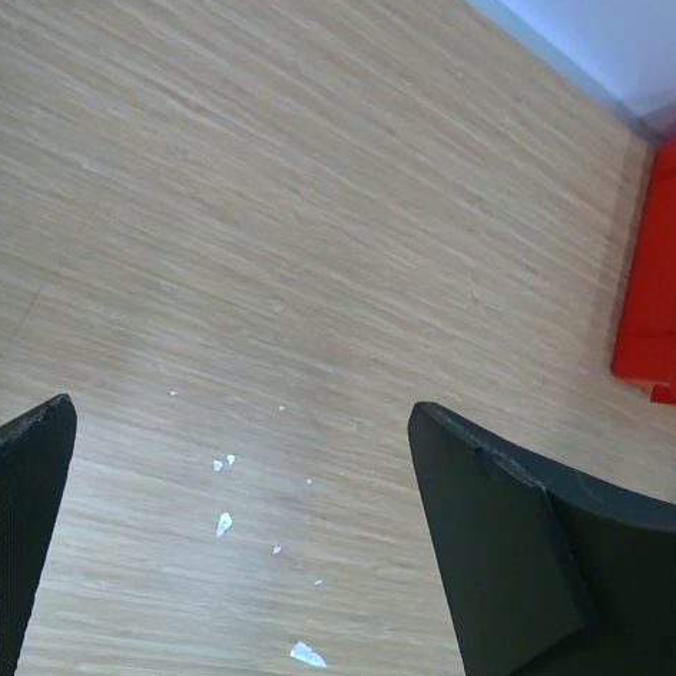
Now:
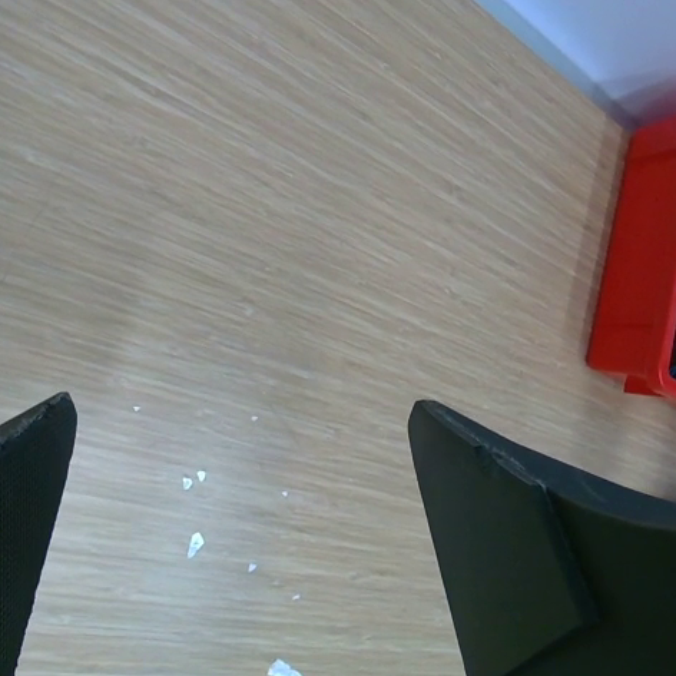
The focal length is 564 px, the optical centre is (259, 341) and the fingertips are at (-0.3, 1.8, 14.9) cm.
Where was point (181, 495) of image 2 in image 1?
[211, 477]
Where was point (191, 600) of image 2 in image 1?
[218, 577]
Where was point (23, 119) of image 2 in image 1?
[81, 131]
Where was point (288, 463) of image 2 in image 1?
[313, 452]
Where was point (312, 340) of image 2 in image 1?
[338, 337]
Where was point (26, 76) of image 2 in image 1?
[84, 94]
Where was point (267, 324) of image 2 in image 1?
[295, 320]
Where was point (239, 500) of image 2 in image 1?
[266, 485]
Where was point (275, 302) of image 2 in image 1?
[303, 301]
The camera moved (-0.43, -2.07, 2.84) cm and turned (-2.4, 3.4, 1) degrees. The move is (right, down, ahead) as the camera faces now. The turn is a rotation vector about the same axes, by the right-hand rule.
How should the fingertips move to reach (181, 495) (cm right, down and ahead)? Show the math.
In image 1: (211, 477)
Lens distortion: small
With the camera's turn undone = (211, 477) rotated by (2.4, -3.4, -1) degrees = (180, 454)
Shift in y = 454 - 495 = -41 px
Pixels from centre = 454 - 341 = 113 px
Depth = (focal length × move down - pixels from centre × move ahead) / shift = (564 × (-2.07) - 113 × 2.84) / (-41) = (-1167.48 - 320.92) / (-41) = -1488.4 / (-41) = 36.3 cm
Right of the camera = (x - centre x) × depth / focal length = (181 - 259) × 36.3 / 564 = -5.0 cm
Down from the camera = (y - centre y) × depth / focal length = (495 - 341) × 36.3 / 564 = 9.9 cm
From the fingertips = (right, down, depth) - fingertips = (-5.0, 9.9, 36.3) - (-0.3, 1.8, 14.9) = (-4.7, 8.1, 21.4) cm
Is that point where the fingertips would close? no
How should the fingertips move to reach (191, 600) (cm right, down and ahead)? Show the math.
In image 1: (218, 577)
Lens distortion: small
With the camera's turn undone = (218, 577) rotated by (2.4, -3.4, -1) degrees = (189, 552)
Shift in y = 552 - 600 = -48 px
Pixels from centre = 552 - 341 = 211 px
Depth = (focal length × move down - pixels from centre × move ahead) / shift = (564 × (-2.07) - 211 × 2.84) / (-48) = (-1167.48 - 599.24) / (-48) = -1766.72 / (-48) = 36.8 cm
Right of the camera ≈ -4.5 cm
Down from the camera ≈ 17.1 cm
From the fingertips = (right, down, depth) - fingertips = (-4.5, 17.1, 36.8) - (-0.3, 1.8, 14.9) = (-4.2, 15.3, 21.9) cm
Is that point where the fingertips would close? no
